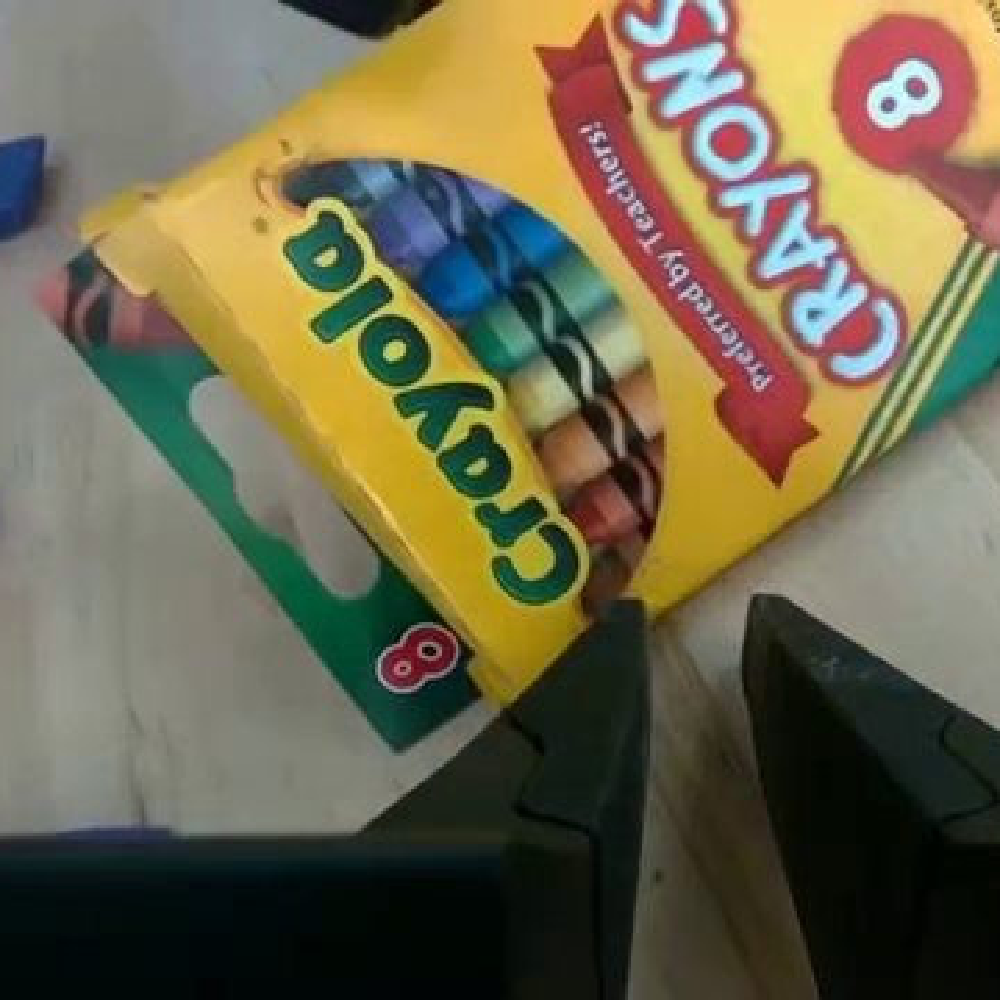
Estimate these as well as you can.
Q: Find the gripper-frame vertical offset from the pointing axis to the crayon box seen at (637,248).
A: 45 millimeters up
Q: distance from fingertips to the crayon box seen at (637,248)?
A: 48 millimeters
